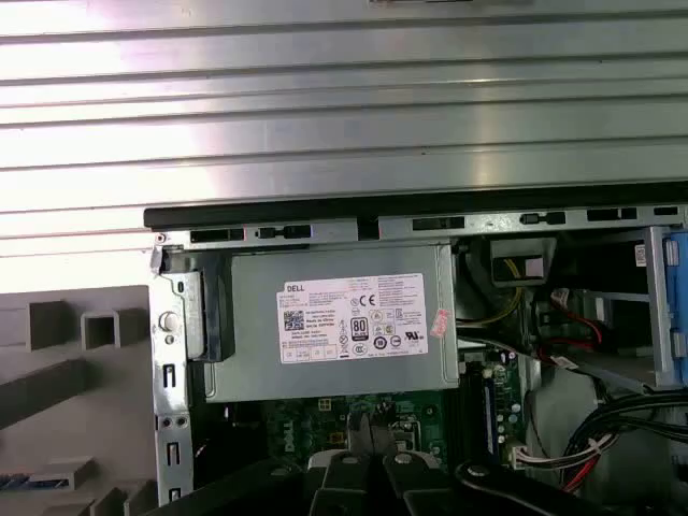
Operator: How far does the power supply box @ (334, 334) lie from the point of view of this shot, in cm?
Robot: It's roughly 22.4 cm from the lens.
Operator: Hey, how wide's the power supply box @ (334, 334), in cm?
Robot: Roughly 7.6 cm.
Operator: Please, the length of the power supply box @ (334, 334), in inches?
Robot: close to 4.5 in
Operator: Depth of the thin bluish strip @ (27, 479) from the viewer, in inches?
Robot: Roughly 13.8 in.
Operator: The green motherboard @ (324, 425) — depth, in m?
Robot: Looks like 0.361 m.
